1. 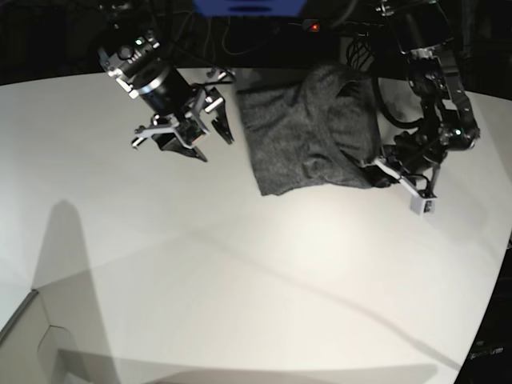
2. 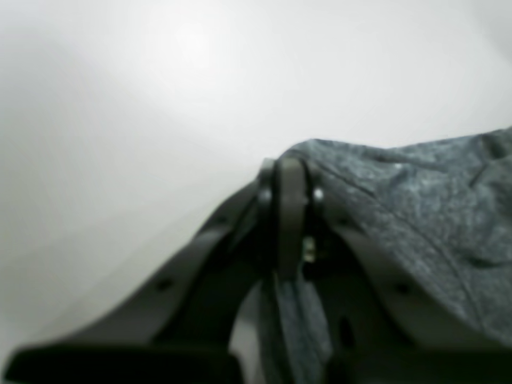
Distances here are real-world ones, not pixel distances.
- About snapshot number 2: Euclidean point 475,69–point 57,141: 23cm.
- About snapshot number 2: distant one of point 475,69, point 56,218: Point 475,69.
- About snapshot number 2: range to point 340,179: 13cm.
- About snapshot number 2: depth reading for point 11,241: 12cm.
